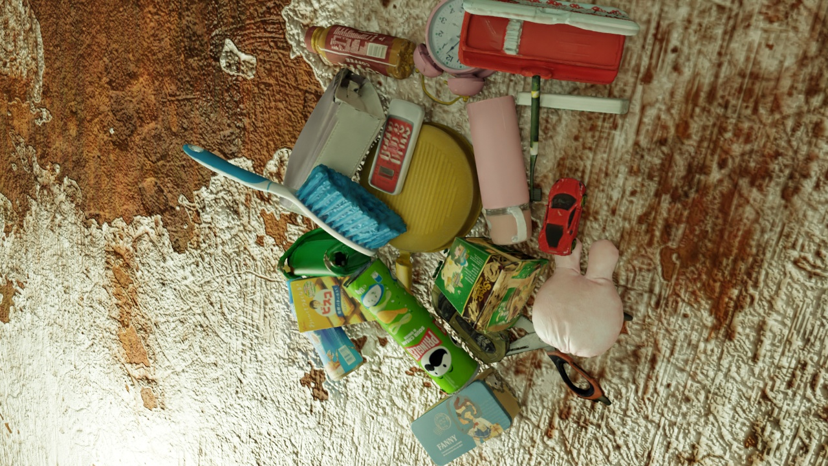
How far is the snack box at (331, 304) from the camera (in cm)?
98.2
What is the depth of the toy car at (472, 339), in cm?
90.0
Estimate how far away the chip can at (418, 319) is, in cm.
90.4
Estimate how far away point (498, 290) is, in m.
0.789
